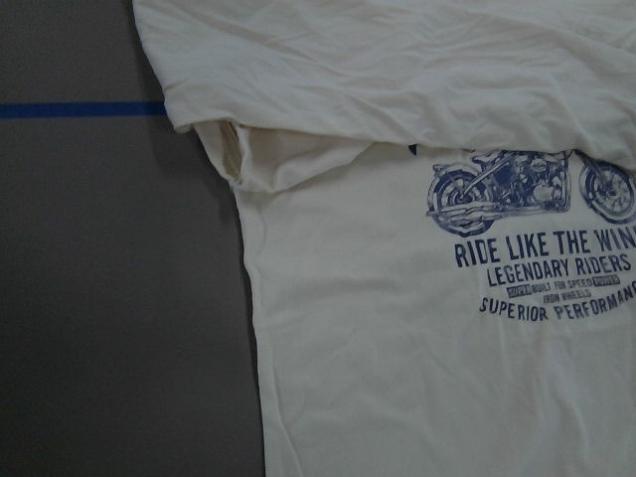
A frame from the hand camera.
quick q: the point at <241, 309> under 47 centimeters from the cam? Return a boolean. True
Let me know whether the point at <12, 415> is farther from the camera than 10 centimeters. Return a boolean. True
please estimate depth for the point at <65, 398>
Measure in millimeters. Approximately 250 millimeters.
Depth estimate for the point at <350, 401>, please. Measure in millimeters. Approximately 273 millimeters.
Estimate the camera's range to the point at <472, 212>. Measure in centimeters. Approximately 32.1 centimeters.
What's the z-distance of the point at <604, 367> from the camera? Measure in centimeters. Approximately 31.1 centimeters.
